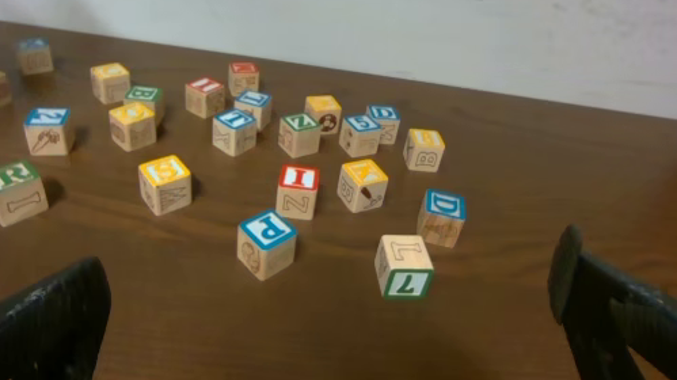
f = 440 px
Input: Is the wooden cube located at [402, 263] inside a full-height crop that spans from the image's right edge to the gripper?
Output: yes
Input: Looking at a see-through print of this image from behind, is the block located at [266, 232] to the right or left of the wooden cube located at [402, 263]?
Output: right
